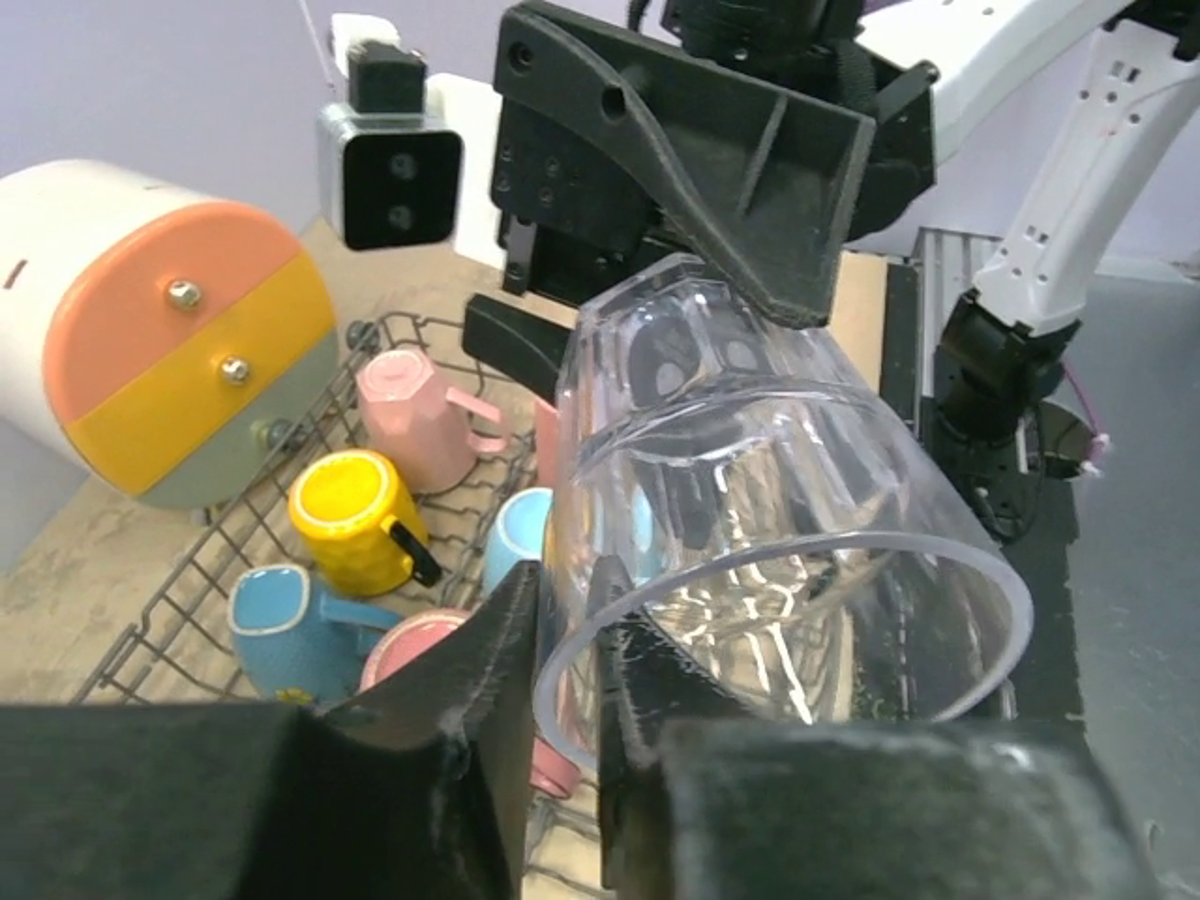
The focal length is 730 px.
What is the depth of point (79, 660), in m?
0.561
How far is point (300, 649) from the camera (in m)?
0.468
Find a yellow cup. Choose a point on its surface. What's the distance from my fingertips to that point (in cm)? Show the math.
Where the fingertips would meet: pixel (568, 579), depth ≈ 14.8 cm
Yellow cup: pixel (355, 516), depth ≈ 52.1 cm
Ahead = object depth − fingertip depth = 52.1 − 14.8 = 37.3 cm
Right of the fingertips ≈ -17.4 cm
Down from the fingertips ≈ 1.8 cm
Straight-line distance = √(ahead² + right² + down²) = √(37.3² + (-17.4)² + 1.8²) = 41.2 cm
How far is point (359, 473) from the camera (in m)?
0.547
